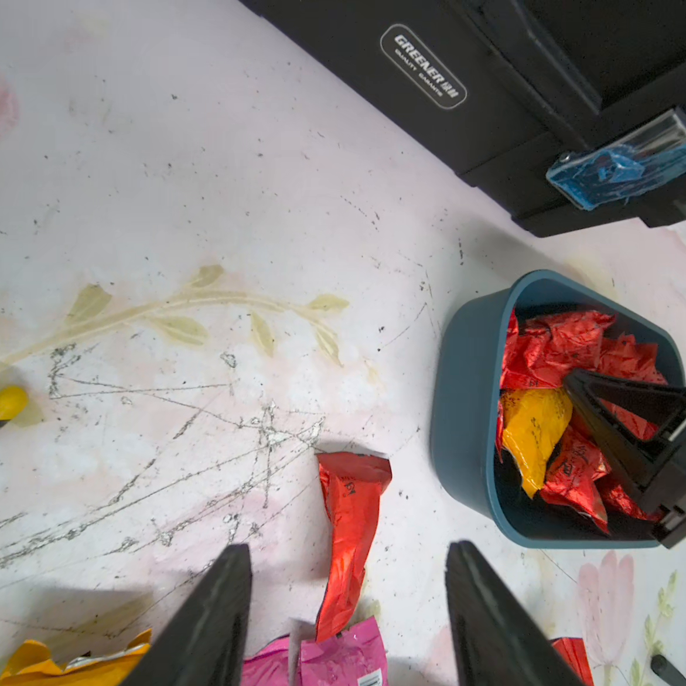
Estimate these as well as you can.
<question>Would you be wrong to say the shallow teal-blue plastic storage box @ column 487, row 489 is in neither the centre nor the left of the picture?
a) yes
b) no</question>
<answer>b) no</answer>
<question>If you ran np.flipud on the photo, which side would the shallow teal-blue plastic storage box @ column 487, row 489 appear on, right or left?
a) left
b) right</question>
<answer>b) right</answer>
